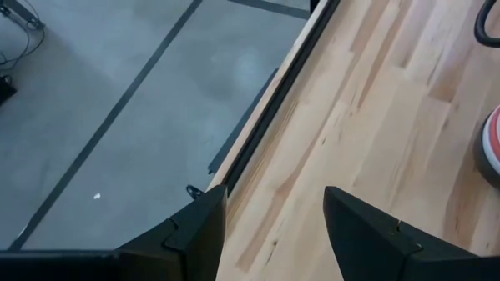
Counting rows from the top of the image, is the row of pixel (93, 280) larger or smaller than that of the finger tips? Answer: Larger
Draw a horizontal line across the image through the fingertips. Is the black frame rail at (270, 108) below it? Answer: No
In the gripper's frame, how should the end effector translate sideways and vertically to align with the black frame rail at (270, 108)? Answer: Right by 1.8 cm / down by 4.6 cm
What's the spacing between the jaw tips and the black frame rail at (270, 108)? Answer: About 43.9 cm
